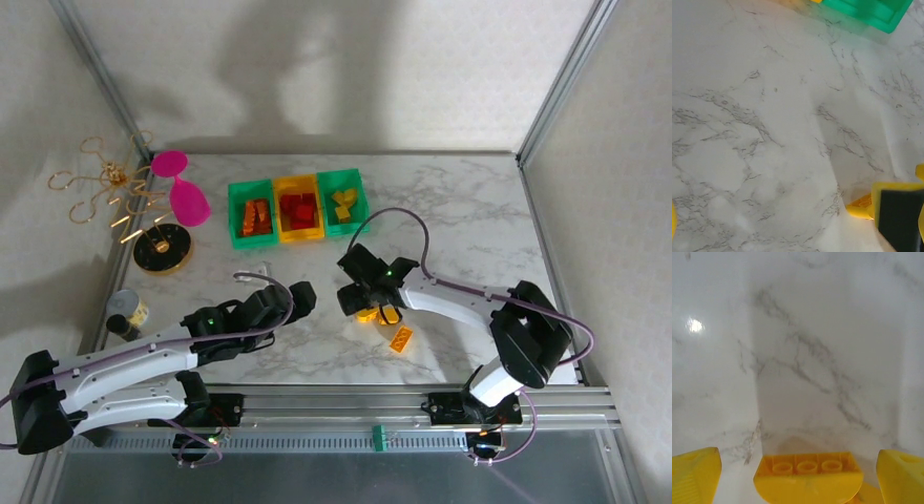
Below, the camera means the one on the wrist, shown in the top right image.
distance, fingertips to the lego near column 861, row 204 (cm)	20
